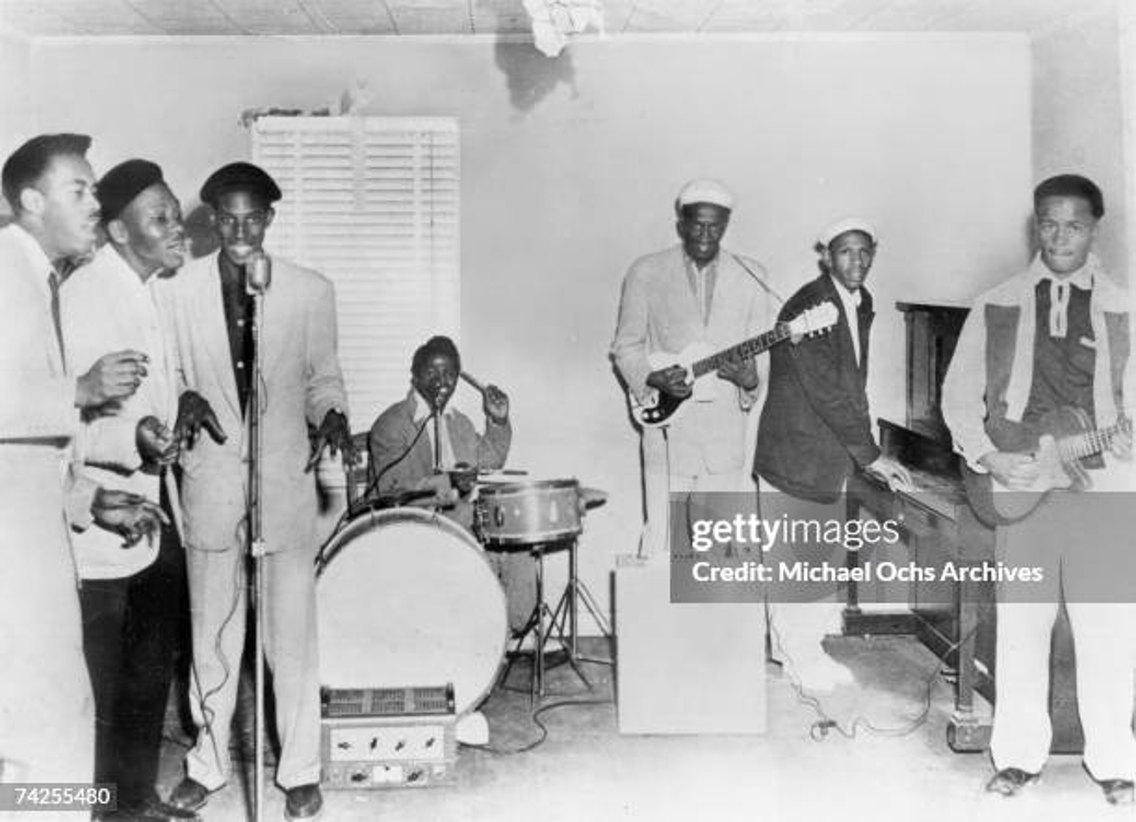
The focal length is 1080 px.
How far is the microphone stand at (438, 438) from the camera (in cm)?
485.5
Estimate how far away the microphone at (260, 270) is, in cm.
332.6
